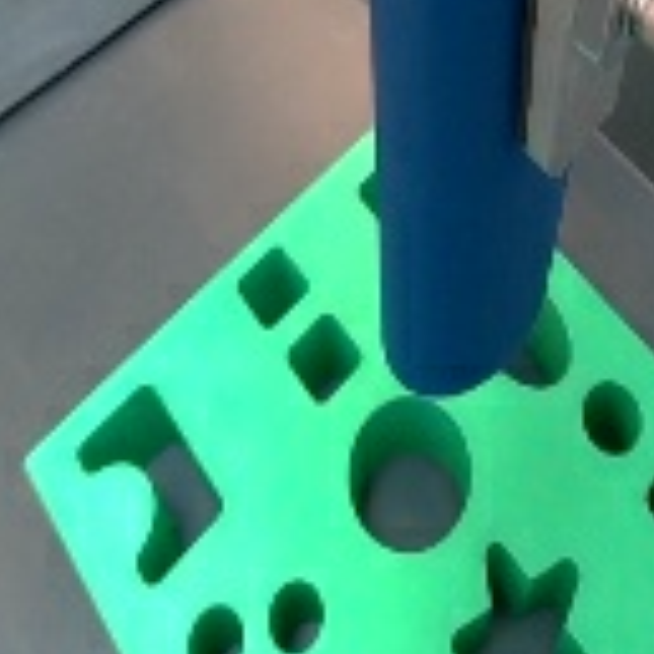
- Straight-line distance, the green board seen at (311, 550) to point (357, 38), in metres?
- Looks like 0.268 m.
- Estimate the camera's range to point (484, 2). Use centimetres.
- 11.1 cm, roughly.
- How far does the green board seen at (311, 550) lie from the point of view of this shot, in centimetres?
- 33.8 cm.
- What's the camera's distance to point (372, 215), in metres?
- I'd say 0.394 m.
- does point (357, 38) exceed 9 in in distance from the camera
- Yes
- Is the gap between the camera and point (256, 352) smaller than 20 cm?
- No
